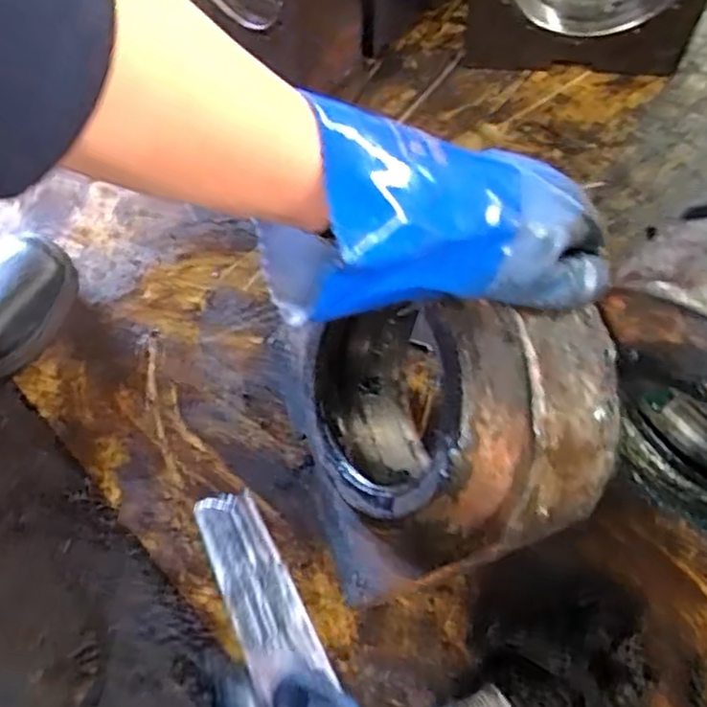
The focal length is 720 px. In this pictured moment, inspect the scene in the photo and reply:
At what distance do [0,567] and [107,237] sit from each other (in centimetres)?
31.7

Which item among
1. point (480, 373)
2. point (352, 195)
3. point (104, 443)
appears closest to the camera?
point (352, 195)

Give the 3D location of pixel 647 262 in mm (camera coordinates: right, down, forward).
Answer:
(188, -59, 460)

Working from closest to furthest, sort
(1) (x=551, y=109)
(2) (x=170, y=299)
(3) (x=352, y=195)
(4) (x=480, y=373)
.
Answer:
(3) (x=352, y=195) < (4) (x=480, y=373) < (2) (x=170, y=299) < (1) (x=551, y=109)

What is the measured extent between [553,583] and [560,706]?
0.095 meters

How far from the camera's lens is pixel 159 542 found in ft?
1.920

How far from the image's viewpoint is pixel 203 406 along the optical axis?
633 millimetres

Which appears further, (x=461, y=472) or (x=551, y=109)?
(x=551, y=109)

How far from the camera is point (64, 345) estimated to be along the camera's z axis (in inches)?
25.82

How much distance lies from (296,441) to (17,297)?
26.7cm

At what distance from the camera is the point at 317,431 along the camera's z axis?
0.510 metres

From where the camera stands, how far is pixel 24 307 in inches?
24.25

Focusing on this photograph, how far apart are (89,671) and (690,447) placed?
0.492m

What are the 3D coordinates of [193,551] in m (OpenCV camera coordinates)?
(-0.130, 0.161, 0.584)

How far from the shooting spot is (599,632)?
1.710ft

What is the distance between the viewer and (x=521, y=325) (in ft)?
1.283

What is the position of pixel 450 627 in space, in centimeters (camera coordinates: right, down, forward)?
(7.5, 21.2, 55.4)

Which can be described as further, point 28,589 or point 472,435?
point 28,589

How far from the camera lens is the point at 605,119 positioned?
0.748 m

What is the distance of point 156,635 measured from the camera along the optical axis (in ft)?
1.833

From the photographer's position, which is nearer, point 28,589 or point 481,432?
point 481,432

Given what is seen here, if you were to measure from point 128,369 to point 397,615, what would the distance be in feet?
1.039

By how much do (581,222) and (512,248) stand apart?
0.172 ft
